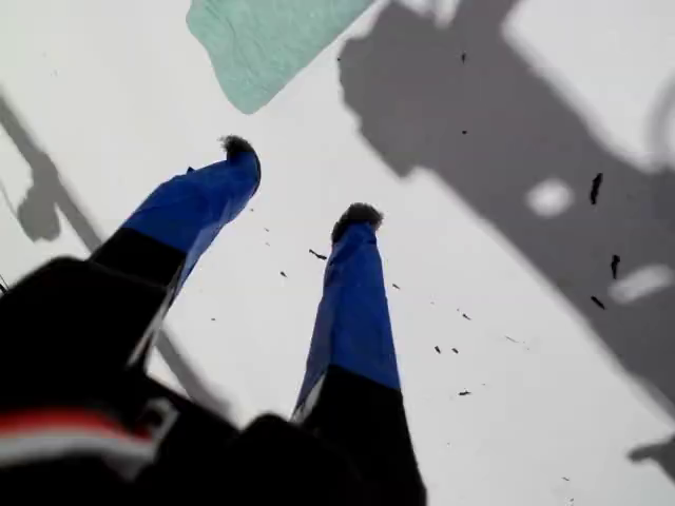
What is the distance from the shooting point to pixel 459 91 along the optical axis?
6.66 inches

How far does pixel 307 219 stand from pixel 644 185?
135 millimetres

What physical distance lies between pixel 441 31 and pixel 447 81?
1.6cm

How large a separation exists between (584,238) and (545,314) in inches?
1.38

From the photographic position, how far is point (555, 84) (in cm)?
15.2

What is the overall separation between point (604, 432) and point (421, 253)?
98mm

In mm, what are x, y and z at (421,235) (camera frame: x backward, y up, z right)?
(-206, 7, 35)

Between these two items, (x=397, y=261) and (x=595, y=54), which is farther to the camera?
(x=397, y=261)

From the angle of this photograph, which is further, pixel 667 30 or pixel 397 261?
pixel 397 261

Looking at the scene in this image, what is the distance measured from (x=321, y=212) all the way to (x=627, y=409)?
0.463ft

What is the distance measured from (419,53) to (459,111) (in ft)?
0.076

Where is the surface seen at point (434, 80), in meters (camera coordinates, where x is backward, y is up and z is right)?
(-0.172, 0.057, 0.033)

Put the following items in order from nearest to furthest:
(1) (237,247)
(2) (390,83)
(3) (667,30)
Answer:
(3) (667,30) → (2) (390,83) → (1) (237,247)

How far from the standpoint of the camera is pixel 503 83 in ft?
0.526

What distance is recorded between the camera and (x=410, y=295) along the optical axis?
8.85 inches

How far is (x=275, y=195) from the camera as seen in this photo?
24.2cm

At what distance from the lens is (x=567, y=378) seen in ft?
0.652

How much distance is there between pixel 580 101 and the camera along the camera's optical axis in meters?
0.150

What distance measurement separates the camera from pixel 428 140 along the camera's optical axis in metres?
0.184

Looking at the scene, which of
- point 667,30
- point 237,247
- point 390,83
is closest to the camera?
point 667,30

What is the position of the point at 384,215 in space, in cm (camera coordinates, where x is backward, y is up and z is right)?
(-21.2, 1.5, 2.1)

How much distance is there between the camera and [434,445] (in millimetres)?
265

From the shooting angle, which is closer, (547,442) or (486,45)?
(486,45)
